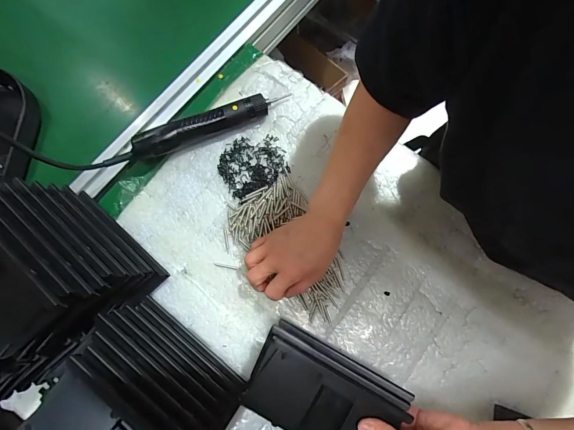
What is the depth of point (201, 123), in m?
0.441
